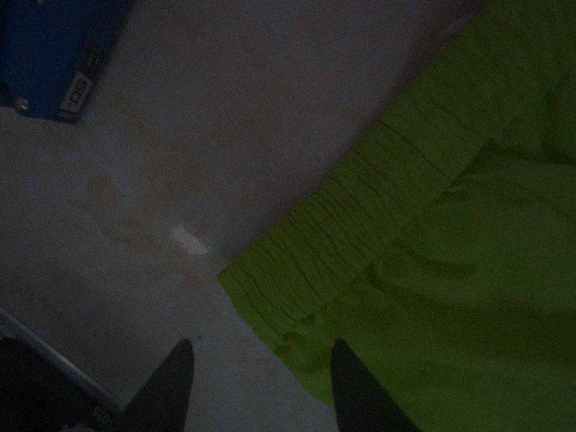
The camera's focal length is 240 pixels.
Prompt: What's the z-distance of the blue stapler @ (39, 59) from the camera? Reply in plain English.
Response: I'd estimate 9.7 cm.

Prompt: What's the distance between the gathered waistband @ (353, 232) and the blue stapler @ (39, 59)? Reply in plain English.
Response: Roughly 17.0 cm in a straight line.

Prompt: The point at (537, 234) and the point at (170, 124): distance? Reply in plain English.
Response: Around 20.2 cm.

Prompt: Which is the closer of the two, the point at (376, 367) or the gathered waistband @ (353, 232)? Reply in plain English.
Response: The nearer one is the gathered waistband @ (353, 232).

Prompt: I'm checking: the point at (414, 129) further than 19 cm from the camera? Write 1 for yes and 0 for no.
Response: 0

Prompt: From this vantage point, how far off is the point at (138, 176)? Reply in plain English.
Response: Approximately 13.2 cm.

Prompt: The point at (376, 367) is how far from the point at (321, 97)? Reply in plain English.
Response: approx 15.5 cm

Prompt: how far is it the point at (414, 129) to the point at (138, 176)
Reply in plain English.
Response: Estimated: 15.1 cm.

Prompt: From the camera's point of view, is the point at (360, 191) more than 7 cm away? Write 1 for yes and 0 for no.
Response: 1

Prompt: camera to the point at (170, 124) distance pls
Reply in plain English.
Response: Roughly 12.9 cm.

